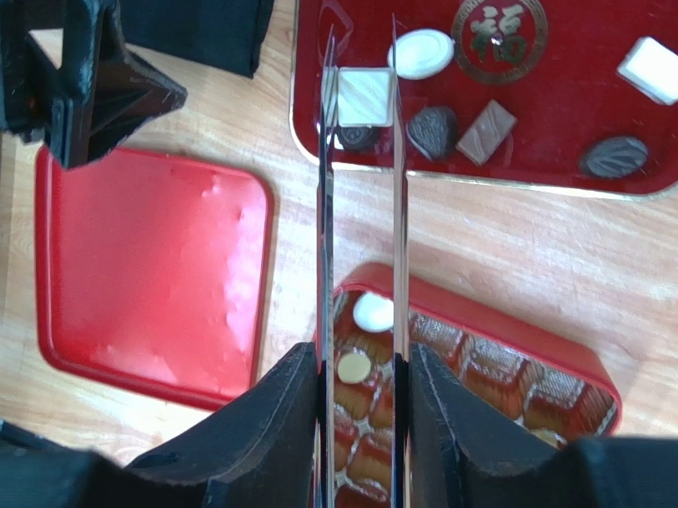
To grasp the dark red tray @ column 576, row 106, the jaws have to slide right.
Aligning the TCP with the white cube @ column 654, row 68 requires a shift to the right.
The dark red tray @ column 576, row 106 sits 31.7 centimeters from the camera.
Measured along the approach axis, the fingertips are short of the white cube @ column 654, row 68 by 19.9 centimeters.
